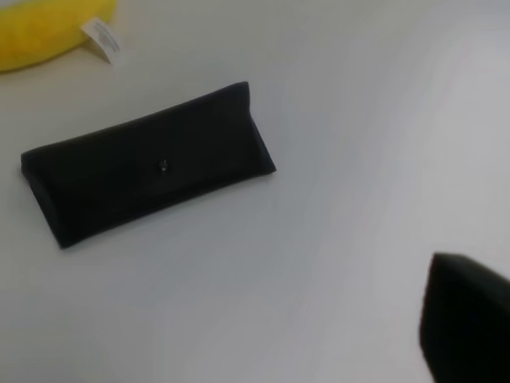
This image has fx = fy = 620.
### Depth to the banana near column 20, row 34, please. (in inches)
18.1

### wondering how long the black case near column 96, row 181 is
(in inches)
6.3

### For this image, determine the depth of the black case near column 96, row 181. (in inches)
16.6

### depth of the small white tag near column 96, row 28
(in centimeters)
48.4

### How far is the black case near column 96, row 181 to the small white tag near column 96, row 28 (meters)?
0.134

